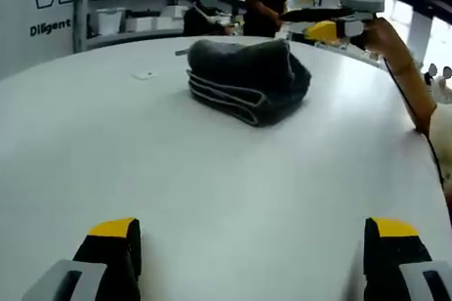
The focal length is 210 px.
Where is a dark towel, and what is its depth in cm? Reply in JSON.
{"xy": [257, 82], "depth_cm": 27.9}
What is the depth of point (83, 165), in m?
0.156
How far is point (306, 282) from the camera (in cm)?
10.5
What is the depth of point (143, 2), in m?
2.081
